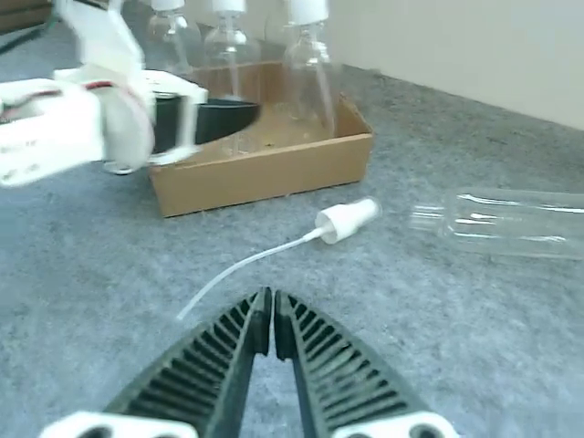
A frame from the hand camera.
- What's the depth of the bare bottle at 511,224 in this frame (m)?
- 0.280 m.
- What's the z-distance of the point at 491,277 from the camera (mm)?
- 246 mm.
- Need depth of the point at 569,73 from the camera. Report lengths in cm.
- 35.4 cm.
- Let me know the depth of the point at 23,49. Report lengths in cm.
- 50.6 cm.
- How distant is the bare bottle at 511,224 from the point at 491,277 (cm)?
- 5.5 cm.
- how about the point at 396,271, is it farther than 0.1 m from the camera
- Yes.
